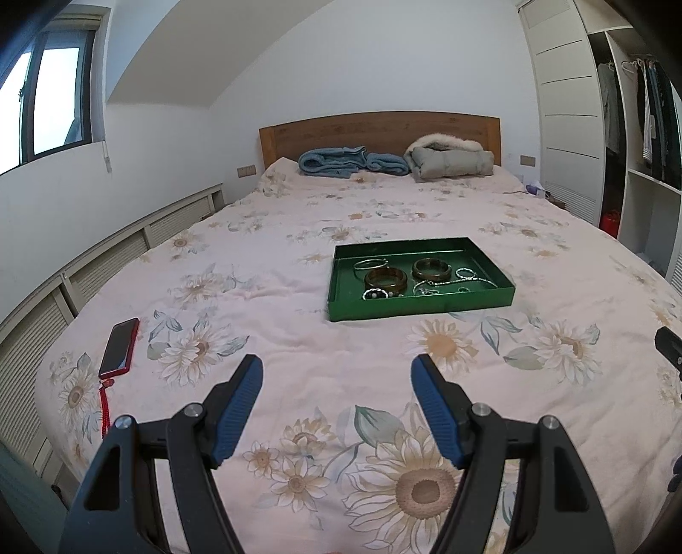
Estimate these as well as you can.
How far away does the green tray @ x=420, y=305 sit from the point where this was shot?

That's 365 mm.

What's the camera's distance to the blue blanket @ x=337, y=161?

Its depth is about 1474 mm.

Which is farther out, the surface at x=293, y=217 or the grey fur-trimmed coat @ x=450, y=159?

The grey fur-trimmed coat @ x=450, y=159 is the farther one.

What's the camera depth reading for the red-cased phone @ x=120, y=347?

I'd estimate 359 mm.

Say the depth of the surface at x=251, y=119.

Looks like 1695 mm.

